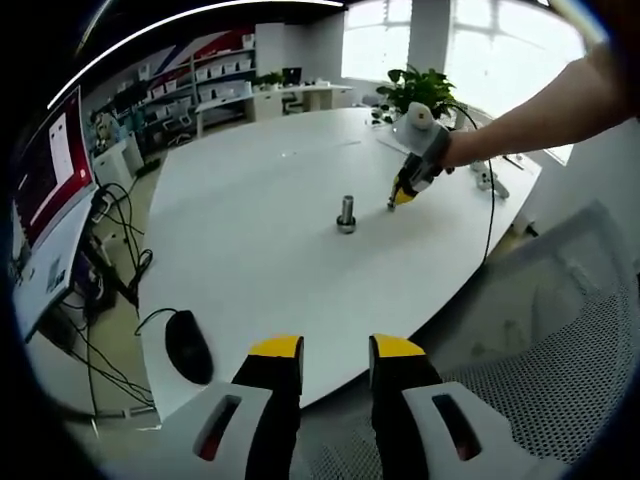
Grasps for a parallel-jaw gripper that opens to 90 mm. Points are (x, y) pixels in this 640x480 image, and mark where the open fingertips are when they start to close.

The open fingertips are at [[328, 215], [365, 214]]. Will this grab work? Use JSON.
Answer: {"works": true}

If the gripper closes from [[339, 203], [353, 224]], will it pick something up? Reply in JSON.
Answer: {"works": true}

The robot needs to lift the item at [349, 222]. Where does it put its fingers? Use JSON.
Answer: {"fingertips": [[331, 217], [363, 210]]}

